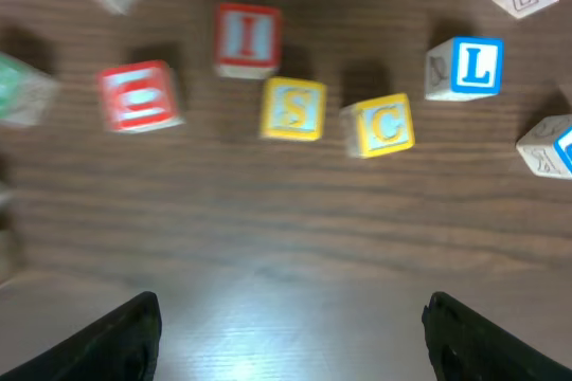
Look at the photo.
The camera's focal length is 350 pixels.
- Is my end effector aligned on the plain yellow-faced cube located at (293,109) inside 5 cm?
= Yep
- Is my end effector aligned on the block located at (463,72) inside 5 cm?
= Nope
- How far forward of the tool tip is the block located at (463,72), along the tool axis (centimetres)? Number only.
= 12.8
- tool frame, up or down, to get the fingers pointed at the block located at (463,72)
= up
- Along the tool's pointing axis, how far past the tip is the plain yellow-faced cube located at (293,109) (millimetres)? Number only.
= 110
